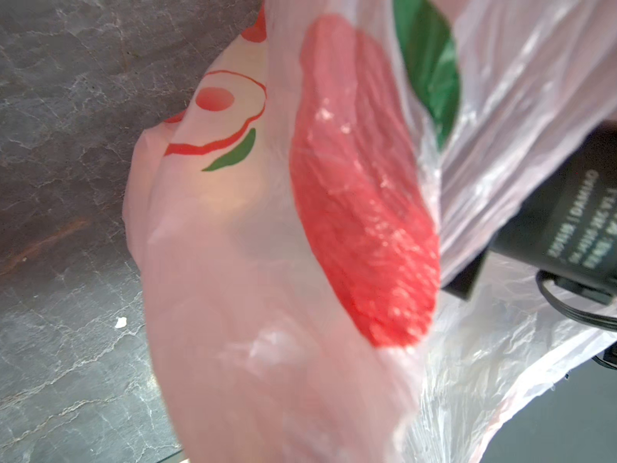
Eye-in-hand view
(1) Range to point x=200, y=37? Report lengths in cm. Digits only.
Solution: 21.6
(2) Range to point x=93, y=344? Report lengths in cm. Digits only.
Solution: 20.4
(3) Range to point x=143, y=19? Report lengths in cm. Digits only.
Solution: 20.5
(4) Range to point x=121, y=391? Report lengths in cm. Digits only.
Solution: 21.0
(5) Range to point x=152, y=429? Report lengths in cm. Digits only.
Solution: 21.7
